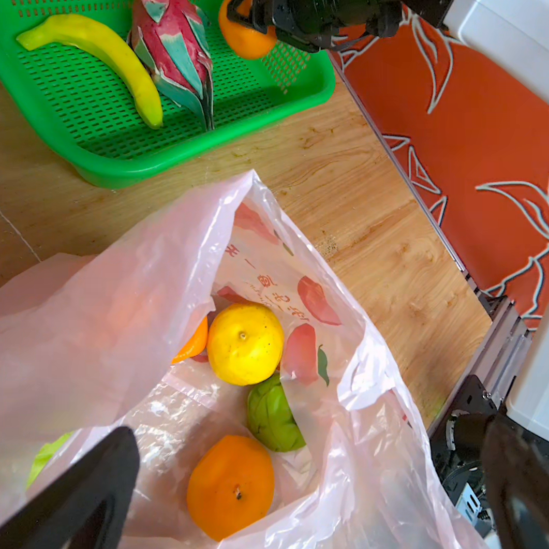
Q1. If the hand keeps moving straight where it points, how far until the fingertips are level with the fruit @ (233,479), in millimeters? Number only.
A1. 118

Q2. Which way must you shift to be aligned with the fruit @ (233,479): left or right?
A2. left

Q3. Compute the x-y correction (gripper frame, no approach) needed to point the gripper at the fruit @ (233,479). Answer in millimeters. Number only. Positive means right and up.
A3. (-61, -211)

